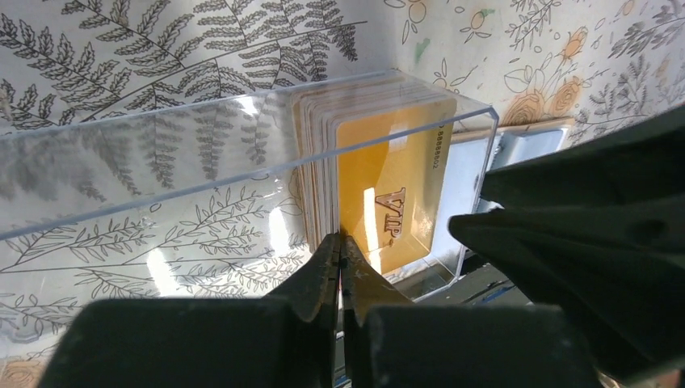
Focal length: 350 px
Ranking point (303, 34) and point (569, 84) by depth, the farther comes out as point (569, 84).
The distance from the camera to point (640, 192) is 0.118 m.
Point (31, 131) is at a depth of 0.115 m.
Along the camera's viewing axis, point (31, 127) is 0.115 m out.
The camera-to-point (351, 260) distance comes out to 0.109 m.
